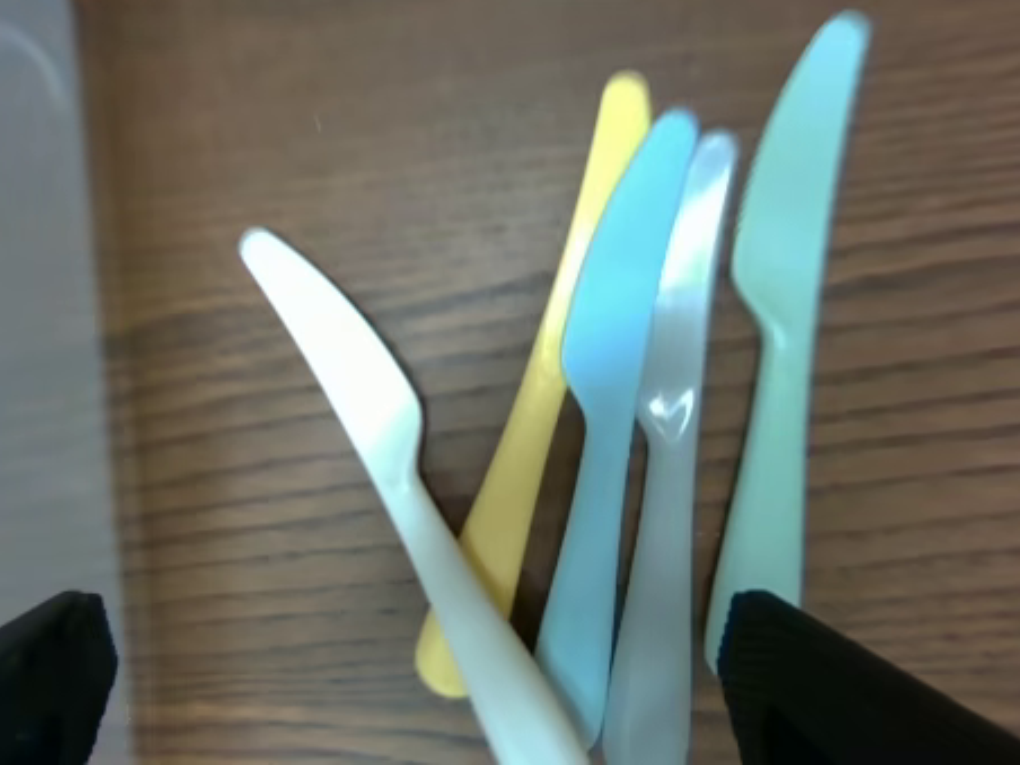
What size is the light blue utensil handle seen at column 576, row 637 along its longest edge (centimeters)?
7.9

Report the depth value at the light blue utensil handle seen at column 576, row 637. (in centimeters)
19.9

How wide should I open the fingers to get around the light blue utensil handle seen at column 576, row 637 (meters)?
0.016

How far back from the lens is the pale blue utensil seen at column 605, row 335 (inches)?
7.6

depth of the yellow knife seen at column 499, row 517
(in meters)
0.202

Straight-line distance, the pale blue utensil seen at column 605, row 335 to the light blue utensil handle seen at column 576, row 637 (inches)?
3.3

